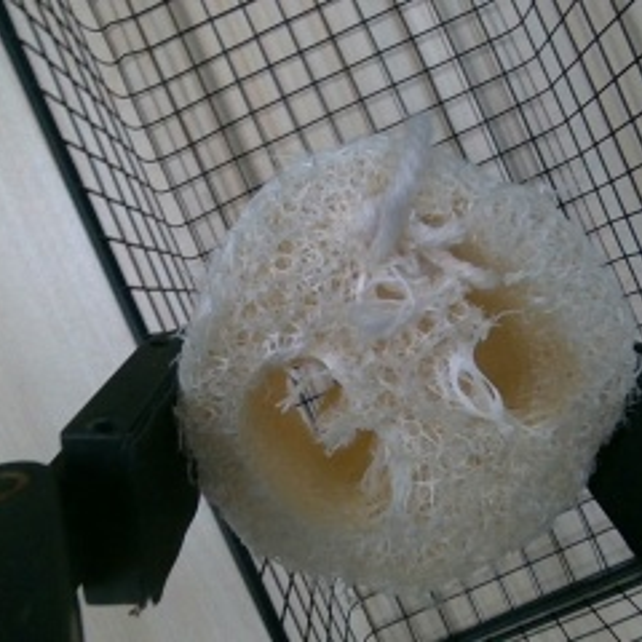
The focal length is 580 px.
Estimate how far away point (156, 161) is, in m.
0.22
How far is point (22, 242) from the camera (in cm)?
22.0
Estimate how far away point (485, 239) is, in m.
0.07
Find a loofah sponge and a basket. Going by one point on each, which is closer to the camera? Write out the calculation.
Loofah sponge: at (410, 362), depth ≈ 6.7 cm
Basket: at (191, 92), depth ≈ 21.6 cm
Depths: 6.7 < 21.6
Closer to the camera: loofah sponge
